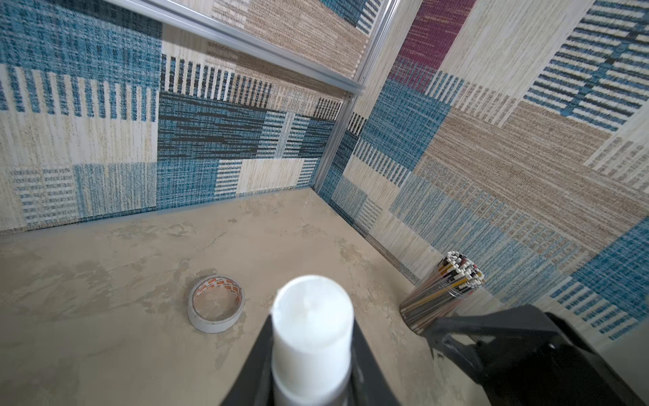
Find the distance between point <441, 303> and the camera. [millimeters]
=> 485 millimeters.
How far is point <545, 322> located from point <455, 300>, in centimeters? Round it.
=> 38 centimeters.
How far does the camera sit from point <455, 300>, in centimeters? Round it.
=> 47 centimeters.
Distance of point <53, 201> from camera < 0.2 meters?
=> No.
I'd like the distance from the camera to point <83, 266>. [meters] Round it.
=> 0.38 meters.
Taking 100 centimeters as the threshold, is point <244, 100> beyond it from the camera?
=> No.
